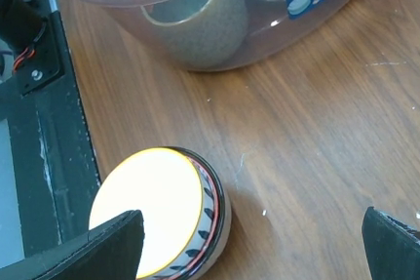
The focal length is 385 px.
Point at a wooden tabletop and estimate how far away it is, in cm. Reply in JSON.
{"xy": [403, 107], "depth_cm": 37.1}
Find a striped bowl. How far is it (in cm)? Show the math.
Position in the image: (155, 215)
Edge pixels: (123, 160), (206, 271)
Size in pixels = √((206 − 123)² + (271 − 160)²) = 139 px
Real size ≈ 12.2 cm
Distance = focal length × real size ÷ size in pixels = 385 × 12.2 ÷ 139 = 33.8 cm
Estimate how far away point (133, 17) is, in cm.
34.8
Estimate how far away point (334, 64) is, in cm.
40.9
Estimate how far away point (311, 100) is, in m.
0.403
